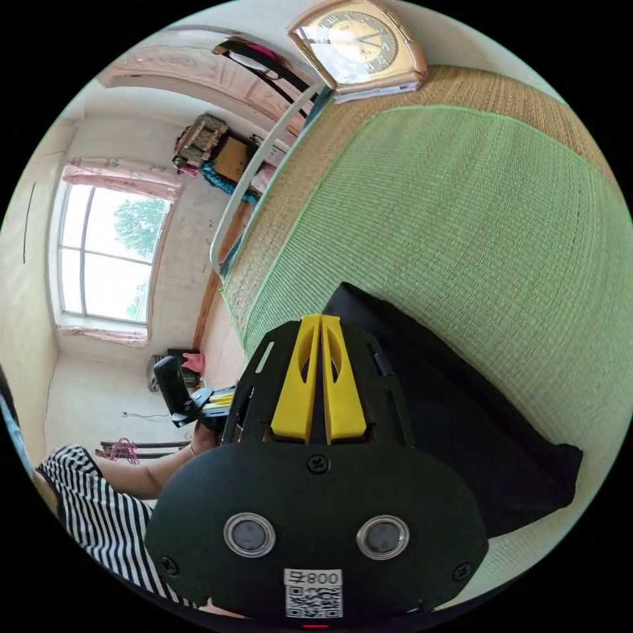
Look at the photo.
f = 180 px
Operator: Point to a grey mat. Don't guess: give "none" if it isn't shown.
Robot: none
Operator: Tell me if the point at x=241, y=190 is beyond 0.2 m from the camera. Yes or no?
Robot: yes
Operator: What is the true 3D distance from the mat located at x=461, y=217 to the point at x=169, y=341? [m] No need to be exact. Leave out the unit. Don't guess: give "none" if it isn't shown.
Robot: 3.9
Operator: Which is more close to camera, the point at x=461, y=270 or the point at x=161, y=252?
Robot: point at x=461, y=270
